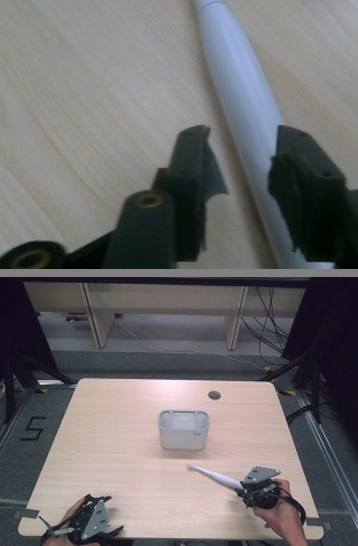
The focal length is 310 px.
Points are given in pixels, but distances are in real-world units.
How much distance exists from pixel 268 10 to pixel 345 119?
0.261 feet

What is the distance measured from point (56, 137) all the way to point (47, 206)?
0.106 feet

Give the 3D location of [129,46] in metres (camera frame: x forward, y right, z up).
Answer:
(0.171, -0.026, 0.048)

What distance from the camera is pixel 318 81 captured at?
168mm

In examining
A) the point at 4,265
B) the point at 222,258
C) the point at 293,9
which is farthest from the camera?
the point at 293,9

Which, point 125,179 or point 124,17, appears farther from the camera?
point 124,17

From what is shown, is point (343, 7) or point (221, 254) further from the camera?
point (343, 7)

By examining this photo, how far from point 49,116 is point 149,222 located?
0.371ft

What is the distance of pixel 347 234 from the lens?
6.4cm

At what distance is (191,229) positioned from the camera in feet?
0.244

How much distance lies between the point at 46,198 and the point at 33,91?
0.176ft

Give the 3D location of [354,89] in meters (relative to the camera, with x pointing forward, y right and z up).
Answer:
(0.168, 0.101, 0.026)

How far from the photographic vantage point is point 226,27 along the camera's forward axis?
0.512ft

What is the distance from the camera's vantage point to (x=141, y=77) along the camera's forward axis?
165 millimetres

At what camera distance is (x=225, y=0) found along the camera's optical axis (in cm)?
18.3

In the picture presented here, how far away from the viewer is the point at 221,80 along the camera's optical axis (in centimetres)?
15.1

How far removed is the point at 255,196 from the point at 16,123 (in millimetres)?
117

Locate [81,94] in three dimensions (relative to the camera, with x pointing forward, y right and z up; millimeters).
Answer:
(161, -48, 20)

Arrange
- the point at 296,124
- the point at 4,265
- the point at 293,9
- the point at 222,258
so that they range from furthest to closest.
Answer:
the point at 293,9 > the point at 296,124 > the point at 222,258 > the point at 4,265

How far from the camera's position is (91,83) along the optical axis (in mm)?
163

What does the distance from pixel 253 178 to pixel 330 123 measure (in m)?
0.067

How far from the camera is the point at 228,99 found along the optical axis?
14.4cm

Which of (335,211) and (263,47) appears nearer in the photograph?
(335,211)
